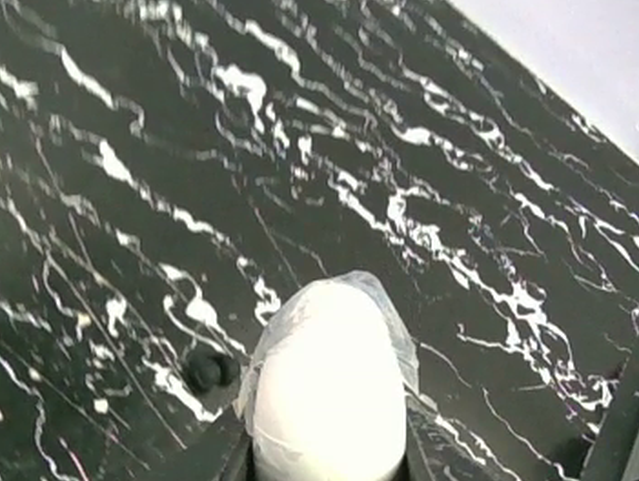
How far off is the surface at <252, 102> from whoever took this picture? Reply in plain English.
It's about 515 millimeters away.

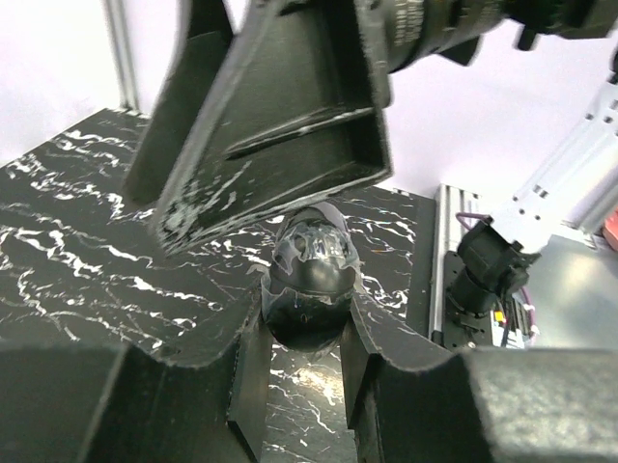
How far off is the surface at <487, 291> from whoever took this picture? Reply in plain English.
It's about 513 millimeters away.

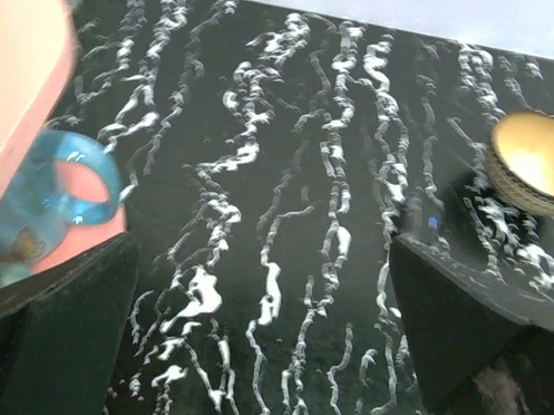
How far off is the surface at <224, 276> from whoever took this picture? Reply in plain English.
It's about 353 millimeters away.

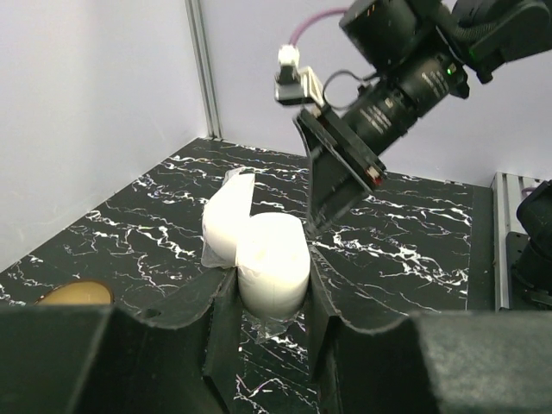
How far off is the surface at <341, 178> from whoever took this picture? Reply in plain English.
It's about 319 millimeters away.

